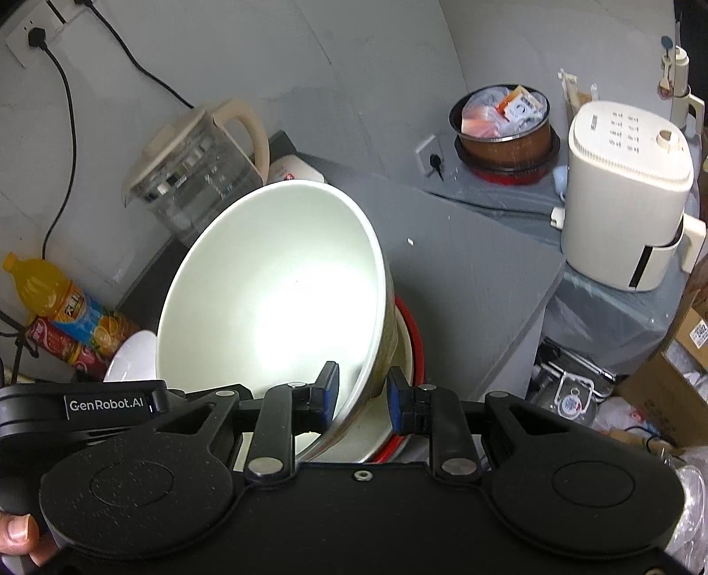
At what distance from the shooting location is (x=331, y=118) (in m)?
0.559

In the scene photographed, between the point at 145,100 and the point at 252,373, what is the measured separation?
447 millimetres

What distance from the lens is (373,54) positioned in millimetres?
535

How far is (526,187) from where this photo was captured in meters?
0.586

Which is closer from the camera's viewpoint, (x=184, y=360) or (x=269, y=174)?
(x=184, y=360)

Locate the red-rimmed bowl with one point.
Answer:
(409,354)

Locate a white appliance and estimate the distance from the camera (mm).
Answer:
(628,195), 282 mm

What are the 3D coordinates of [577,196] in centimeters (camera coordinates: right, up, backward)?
(29.0, 13.4, -36.2)

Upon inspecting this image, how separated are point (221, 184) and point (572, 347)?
614 mm

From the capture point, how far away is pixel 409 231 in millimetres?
335

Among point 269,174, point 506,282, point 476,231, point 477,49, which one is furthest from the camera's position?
point 477,49

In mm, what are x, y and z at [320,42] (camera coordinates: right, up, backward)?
(-77, 456, -459)

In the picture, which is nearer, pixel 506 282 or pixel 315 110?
pixel 506 282

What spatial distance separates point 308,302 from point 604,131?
0.428 metres

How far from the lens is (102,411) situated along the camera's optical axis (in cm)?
8.7

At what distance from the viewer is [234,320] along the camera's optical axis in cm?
18.4

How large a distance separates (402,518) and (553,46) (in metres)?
0.814

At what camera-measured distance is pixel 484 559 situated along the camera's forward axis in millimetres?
34

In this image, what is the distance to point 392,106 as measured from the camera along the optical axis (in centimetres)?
63.6
